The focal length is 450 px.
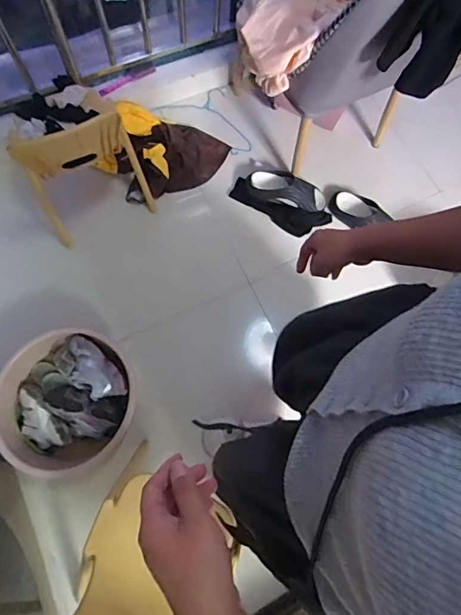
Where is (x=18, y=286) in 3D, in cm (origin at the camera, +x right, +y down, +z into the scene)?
(-64.4, -8.0, 139.3)

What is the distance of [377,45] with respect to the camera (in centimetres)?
93.3

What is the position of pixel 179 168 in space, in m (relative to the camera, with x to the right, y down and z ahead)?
(-0.180, -0.508, 1.540)

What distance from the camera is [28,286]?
1396 millimetres

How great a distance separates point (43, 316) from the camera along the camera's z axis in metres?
1.41

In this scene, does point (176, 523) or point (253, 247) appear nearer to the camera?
point (176, 523)

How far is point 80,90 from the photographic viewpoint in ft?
4.21

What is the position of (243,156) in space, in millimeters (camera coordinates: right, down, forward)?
(48, -569, 1579)

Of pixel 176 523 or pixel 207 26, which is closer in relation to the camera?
pixel 176 523

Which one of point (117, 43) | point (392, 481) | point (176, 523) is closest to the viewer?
point (392, 481)

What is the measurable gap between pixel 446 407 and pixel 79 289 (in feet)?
4.37

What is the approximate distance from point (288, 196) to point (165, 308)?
559mm

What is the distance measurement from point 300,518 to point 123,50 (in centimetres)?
151.3

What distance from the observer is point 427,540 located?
0.21 m

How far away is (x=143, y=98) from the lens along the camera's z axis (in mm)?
1530

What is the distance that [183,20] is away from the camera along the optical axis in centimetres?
141.1

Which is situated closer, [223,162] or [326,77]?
[326,77]

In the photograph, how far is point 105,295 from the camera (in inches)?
56.70

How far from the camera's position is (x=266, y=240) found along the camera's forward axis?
5.056 ft

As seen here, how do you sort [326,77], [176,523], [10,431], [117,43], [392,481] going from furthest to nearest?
1. [117,43]
2. [10,431]
3. [326,77]
4. [176,523]
5. [392,481]

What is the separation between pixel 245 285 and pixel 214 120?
0.65 metres

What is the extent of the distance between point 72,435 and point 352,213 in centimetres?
111.5

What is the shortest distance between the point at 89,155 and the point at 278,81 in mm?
554
